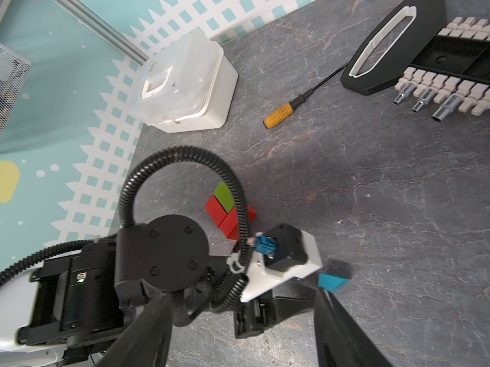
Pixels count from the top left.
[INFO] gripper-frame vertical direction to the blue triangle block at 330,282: Down
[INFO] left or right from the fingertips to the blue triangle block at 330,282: Right
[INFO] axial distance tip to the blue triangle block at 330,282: 5.4 in
